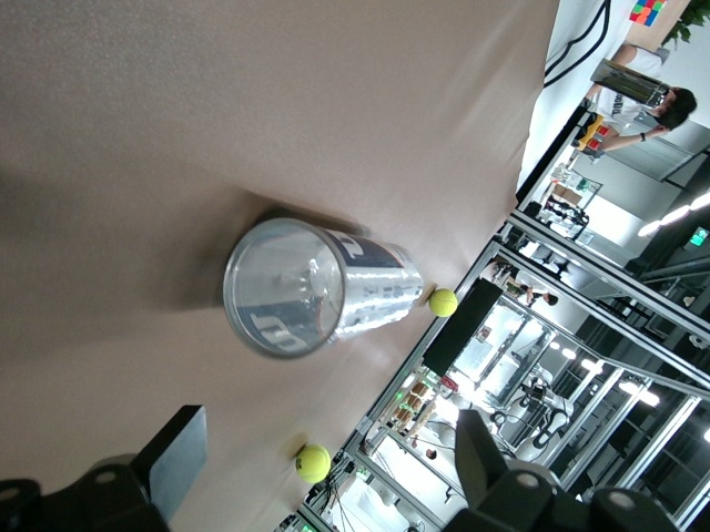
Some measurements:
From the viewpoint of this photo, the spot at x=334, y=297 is 9.1 inches away.
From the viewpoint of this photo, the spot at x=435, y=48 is 11.7 inches away.
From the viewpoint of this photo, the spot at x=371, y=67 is 9.7 inches away.
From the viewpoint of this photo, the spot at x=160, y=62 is 5.7 inches away.
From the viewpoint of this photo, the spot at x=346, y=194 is 12.6 inches away.
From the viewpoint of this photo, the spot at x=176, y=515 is 17.2 inches away.
